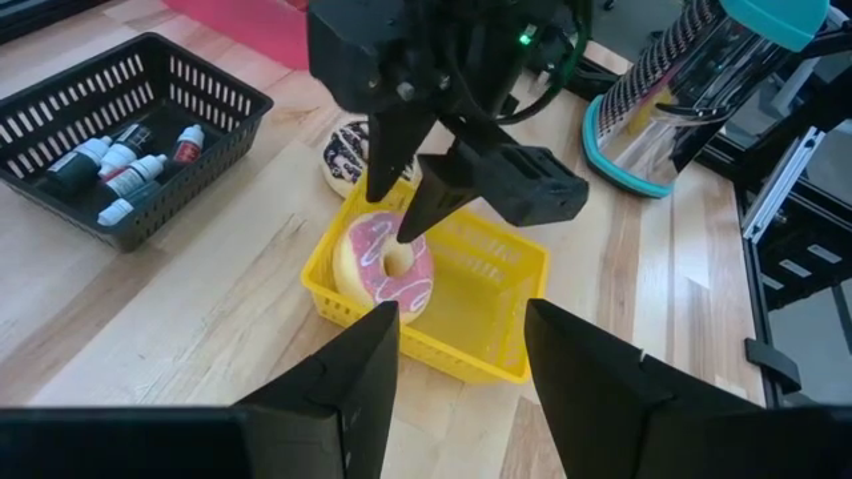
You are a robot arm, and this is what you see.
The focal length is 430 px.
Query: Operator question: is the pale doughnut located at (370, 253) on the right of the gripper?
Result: No.
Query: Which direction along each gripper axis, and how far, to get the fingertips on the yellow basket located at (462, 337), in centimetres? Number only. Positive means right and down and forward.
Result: [1.5, 12.5, 19.1]
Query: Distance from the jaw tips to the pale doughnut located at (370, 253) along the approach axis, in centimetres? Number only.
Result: 16.4
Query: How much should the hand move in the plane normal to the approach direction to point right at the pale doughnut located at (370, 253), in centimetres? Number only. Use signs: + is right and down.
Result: [-4.9, 4.6]
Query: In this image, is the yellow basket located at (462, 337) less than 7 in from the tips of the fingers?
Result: No.
